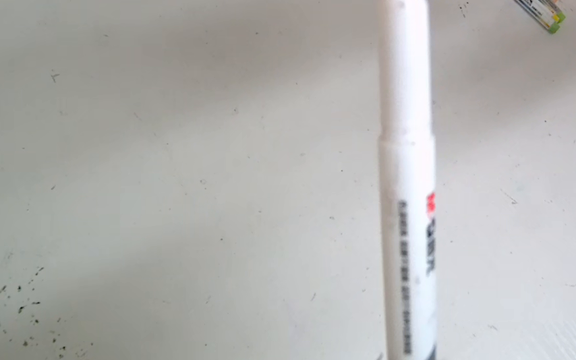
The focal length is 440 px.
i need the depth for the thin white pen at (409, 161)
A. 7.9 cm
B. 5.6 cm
A.

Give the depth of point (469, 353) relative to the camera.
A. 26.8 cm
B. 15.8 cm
A.

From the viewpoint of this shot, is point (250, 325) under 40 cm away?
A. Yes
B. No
A.

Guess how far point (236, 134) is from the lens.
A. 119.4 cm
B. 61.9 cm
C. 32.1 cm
C.

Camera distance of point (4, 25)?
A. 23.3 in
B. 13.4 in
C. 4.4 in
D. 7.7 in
B.

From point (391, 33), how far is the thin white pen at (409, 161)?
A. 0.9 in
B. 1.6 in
A.

